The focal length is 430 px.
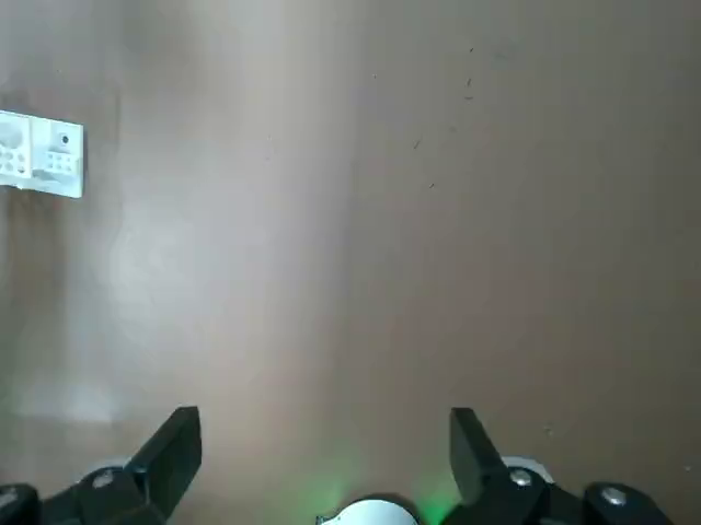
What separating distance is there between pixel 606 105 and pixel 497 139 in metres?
0.136

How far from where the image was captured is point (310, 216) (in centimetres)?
57.6

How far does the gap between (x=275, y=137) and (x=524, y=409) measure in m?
0.525

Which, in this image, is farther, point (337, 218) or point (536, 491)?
point (337, 218)

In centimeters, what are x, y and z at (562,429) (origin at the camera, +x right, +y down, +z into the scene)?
(31.3, 24.6, 62.6)

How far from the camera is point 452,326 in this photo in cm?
60.0

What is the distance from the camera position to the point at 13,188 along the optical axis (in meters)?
0.590

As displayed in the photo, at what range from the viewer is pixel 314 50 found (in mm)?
528

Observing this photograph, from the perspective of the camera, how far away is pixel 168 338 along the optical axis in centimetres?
62.9

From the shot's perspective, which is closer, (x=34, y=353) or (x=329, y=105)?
(x=329, y=105)

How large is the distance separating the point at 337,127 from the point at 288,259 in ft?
0.623

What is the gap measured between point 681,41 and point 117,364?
34.29 inches

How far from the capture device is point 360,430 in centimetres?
64.6

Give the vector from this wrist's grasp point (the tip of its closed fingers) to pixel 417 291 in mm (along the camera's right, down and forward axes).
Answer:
(100, -17, 436)

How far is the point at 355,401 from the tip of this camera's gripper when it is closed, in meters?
0.504

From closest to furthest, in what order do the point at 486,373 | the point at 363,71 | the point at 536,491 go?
the point at 536,491 < the point at 363,71 < the point at 486,373

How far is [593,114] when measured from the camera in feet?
1.725

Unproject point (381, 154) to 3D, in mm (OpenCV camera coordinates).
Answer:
(39, -143, 552)

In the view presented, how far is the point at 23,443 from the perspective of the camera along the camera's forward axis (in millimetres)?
684

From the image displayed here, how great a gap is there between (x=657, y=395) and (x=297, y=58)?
682mm

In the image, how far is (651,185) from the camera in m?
0.540

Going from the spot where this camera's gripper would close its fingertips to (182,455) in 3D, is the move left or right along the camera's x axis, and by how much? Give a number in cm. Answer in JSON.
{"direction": "left", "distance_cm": 4.1}

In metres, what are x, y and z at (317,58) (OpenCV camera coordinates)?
(-0.044, -0.259, 0.530)

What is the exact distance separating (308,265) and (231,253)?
0.109 meters

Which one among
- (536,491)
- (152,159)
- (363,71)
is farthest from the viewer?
(152,159)

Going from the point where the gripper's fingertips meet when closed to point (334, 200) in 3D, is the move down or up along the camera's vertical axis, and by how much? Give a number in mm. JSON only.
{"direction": "up", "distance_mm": 140}

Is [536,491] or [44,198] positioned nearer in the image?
[536,491]
